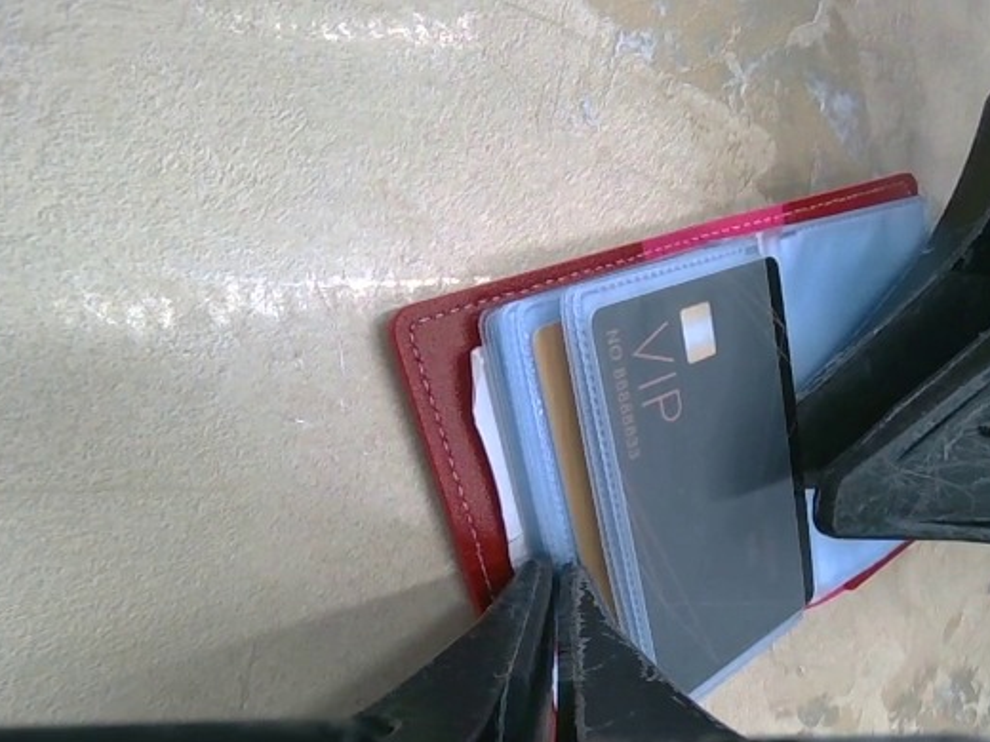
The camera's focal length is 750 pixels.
1. Suppose the robot wants the dark grey card marked VIP to leave its view as fast as possible. Should it rotate the camera right or left?
Left.
2. If I poke the dark grey card marked VIP on its right side, will it slide toward the centre of the photo?
Yes.
